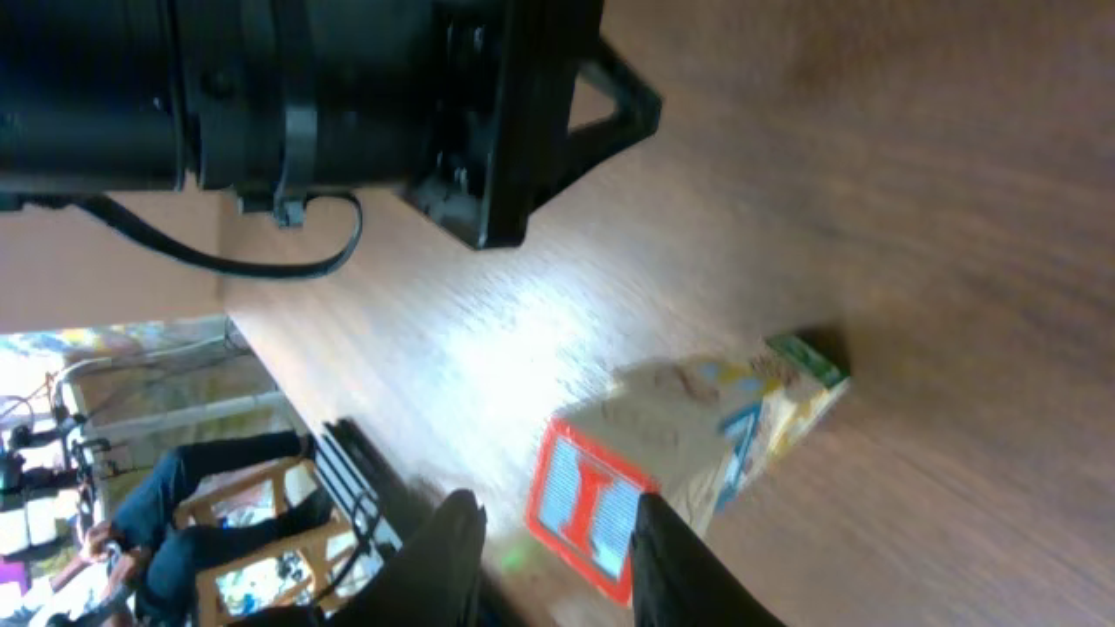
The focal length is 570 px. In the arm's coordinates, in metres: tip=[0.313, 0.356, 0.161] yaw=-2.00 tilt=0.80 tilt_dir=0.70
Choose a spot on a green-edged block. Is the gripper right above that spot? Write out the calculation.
Green-edged block: pixel (805, 364)
Spot straight below the gripper: (800, 392)
Error right in the picture: about -0.011 m
Error up in the picture: about 0.002 m
Picture right, in the arm's axes = (cos(yaw), sin(yaw)) = (cos(-2.00), sin(-2.00)) = (-0.416, -0.909)
Picture up, in the arm's axes = (-sin(yaw), cos(yaw)) = (0.909, -0.416)
Move = error right * picture right + error up * picture up = -0.011 * (-0.416, -0.909) + 0.002 * (0.909, -0.416) = (0.006, 0.009) m
New position = tip + move = (0.313, 0.356) + (0.006, 0.009) = (0.319, 0.365) m
Length of the move = sqrt(0.006^2 + 0.009^2) = 0.011 m
Lined up (within 0.02 m)? 0.011 < 0.02, so yes
